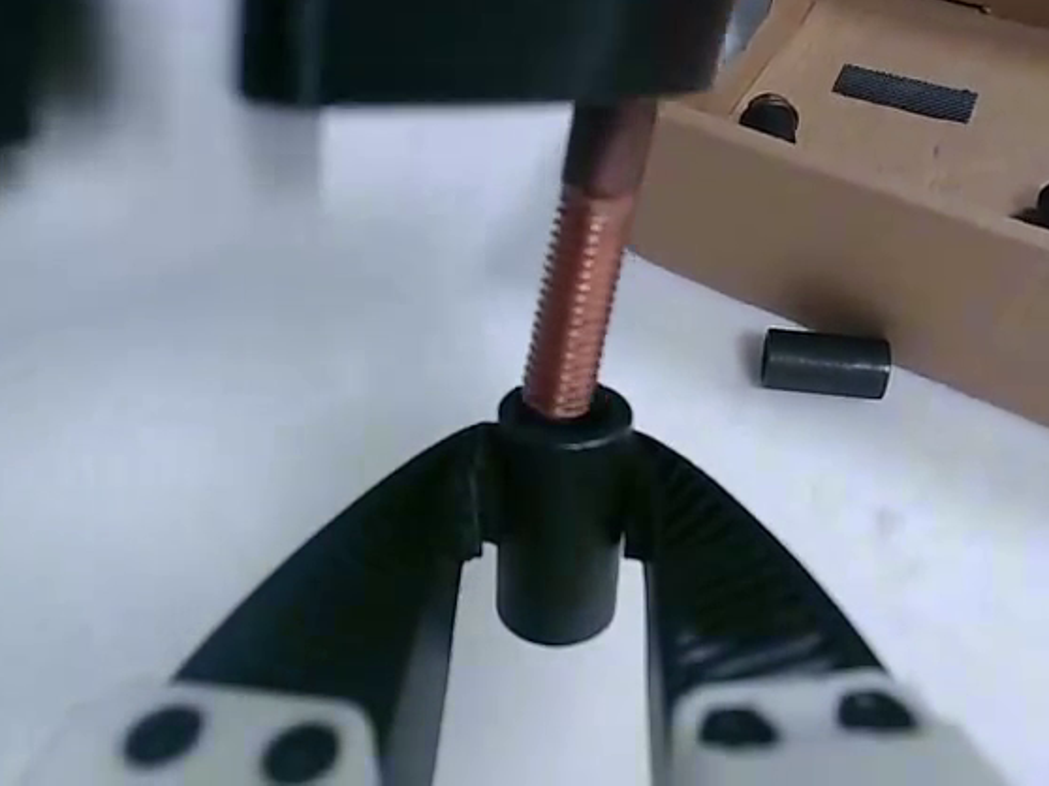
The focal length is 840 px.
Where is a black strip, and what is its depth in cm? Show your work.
Pixel: (869, 85)
Endpoints: (837, 79), (973, 109)
Size in the image = √((973 - 837)² + (109 - 79)²) = 139 px
Actual size ≈ 5.0 cm
Depth = focal length × actual size / size in the image = 840 × 5.0 / 139 = 30.2 cm
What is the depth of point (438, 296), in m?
0.28
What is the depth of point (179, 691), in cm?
7.8
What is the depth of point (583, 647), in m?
0.21
